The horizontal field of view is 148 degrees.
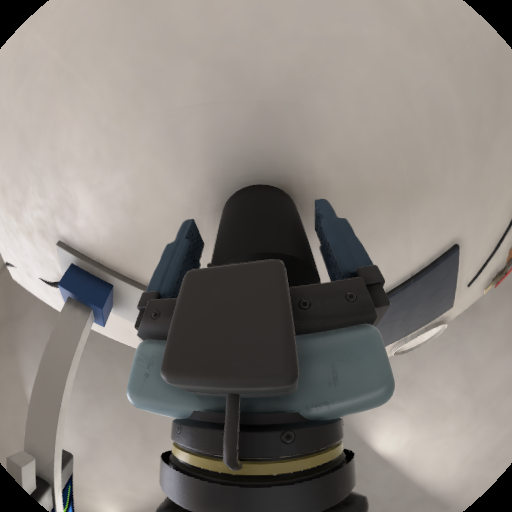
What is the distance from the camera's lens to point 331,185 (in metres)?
0.177

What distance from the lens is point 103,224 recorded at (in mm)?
199

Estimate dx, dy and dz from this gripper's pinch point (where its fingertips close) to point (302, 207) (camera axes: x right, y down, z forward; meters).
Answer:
(0.048, -0.023, 0.039)

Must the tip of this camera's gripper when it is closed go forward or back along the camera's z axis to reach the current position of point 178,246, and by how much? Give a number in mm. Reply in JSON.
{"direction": "back", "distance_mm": 29}

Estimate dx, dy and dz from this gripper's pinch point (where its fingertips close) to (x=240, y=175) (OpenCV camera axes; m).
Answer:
(-0.014, -0.047, 0.015)

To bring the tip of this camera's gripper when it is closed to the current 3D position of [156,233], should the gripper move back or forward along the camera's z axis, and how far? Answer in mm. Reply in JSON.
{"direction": "forward", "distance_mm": 57}

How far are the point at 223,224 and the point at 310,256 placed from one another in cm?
7.1

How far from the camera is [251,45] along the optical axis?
9.0 centimetres

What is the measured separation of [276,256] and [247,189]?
0.297 ft

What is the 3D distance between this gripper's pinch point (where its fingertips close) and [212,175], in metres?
0.064

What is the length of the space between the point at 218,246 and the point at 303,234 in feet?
0.203

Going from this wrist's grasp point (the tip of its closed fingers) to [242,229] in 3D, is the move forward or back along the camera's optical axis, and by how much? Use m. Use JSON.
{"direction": "back", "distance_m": 0.028}

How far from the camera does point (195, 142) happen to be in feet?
0.482

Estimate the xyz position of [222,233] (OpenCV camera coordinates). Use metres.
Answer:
(-0.024, -0.016, 0.142)

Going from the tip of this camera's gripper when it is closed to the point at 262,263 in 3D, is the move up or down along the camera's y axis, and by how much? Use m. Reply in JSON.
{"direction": "down", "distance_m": 0.029}

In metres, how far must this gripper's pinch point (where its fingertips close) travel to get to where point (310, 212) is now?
0.074

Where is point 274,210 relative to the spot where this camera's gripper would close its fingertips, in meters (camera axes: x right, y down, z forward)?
(0.014, -0.007, -0.013)

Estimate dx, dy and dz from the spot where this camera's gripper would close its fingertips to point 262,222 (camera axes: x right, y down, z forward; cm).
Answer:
(0.5, 0.5, -2.7)

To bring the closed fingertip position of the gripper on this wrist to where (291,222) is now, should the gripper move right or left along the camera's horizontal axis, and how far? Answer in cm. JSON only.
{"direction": "right", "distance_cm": 2.6}

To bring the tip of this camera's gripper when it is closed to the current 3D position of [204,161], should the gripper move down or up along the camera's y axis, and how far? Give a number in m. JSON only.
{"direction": "up", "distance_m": 0.058}
